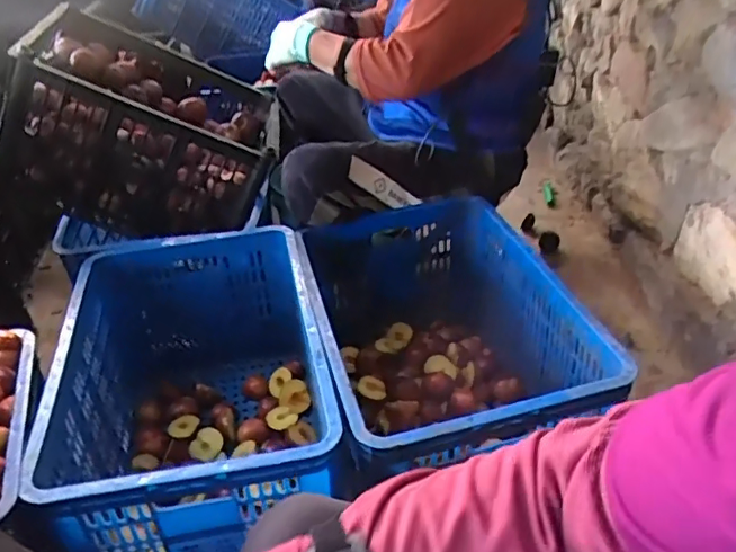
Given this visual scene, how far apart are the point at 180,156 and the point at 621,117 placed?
961mm

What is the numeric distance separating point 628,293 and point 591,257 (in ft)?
0.423

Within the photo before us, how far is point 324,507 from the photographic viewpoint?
1.702 ft

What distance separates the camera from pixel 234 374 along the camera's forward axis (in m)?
1.327

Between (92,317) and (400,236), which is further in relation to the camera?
(400,236)

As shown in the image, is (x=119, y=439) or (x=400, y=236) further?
(x=400, y=236)

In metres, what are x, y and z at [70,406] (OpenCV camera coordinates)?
(-0.426, 0.186, 0.899)

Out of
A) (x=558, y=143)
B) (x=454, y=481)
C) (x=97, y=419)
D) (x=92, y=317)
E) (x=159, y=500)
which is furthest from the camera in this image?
(x=558, y=143)

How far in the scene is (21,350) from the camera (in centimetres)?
89.5

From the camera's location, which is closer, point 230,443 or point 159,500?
point 159,500

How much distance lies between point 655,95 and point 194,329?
1.024 metres

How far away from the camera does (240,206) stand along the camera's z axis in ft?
4.186

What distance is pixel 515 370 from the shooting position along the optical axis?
3.813ft

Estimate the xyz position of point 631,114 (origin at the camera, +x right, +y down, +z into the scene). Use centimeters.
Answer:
(57.5, -35.2, 136.8)

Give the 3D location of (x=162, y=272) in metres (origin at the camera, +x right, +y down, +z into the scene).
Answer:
(-0.388, -0.007, 1.186)

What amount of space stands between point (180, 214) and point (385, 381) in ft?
1.790

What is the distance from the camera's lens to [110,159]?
46.83 inches

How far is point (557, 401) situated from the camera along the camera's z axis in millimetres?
766

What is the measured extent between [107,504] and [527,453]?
0.543 m

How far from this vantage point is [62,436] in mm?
835

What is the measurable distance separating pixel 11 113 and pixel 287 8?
1178 millimetres

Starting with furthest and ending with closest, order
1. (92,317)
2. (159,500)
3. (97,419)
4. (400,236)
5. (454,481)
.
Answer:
(400,236)
(92,317)
(97,419)
(159,500)
(454,481)

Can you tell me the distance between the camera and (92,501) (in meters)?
0.700
